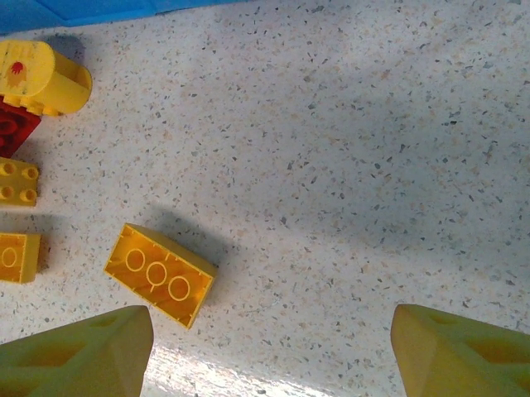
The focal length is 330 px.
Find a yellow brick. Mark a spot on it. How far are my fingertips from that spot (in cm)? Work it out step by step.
Where the fingertips would meet: at (271, 322), depth ≈ 9.3 cm
Yellow brick: at (19, 175), depth ≈ 22.6 cm
Ahead = object depth - fingertip depth = 22.6 - 9.3 = 13.3 cm
Right of the fingertips ≈ -17.5 cm
Down from the fingertips ≈ -5.3 cm
Distance = √(ahead² + right² + down²) = √(13.3² + (-17.5)² + (-5.3)²) = 22.6 cm
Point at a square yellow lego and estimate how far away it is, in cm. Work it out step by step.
Pixel: (171, 277)
Edges: (144, 298), (177, 244)
Span in the image = √((177 - 144)² + (298 - 244)²) = 63 px
True span ≈ 3.5 cm
Distance = focal length × true span / span in the image = 330 × 3.5 / 63 = 18.3 cm
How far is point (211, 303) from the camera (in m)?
0.191
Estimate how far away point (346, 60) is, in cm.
18.5
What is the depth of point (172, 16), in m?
0.222
